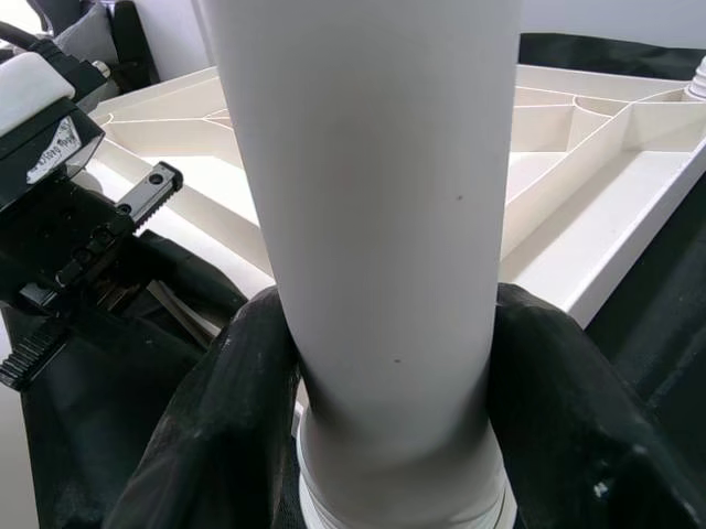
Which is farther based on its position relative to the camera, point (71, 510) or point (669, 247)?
point (669, 247)

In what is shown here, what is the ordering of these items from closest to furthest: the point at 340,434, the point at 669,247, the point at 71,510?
the point at 340,434 → the point at 71,510 → the point at 669,247

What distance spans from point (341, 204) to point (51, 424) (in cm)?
17.1

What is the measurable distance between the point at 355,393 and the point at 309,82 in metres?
0.045

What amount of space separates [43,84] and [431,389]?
0.417 feet

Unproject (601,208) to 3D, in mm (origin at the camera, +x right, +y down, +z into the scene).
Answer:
(136, -27, 243)

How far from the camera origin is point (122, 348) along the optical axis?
0.185m

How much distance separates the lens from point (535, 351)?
0.066 m

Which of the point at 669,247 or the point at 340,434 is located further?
the point at 669,247

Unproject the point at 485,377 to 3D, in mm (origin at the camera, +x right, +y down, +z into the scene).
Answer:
(22, 20, 73)

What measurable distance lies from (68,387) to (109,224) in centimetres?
7.0

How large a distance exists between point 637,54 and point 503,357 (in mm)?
448

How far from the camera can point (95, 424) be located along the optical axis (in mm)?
164

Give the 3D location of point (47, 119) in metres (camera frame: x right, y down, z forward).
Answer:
(-0.082, -0.038, 0.120)

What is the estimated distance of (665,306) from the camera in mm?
181

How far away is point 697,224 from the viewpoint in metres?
0.215

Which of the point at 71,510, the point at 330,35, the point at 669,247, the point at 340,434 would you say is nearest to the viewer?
the point at 330,35

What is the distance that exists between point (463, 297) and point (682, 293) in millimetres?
175

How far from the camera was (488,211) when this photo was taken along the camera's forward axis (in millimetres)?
58

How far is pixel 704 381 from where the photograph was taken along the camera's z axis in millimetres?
153

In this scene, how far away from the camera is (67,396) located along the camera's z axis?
174mm

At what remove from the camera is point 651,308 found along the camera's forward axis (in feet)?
0.597

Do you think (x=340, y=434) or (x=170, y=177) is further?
(x=170, y=177)
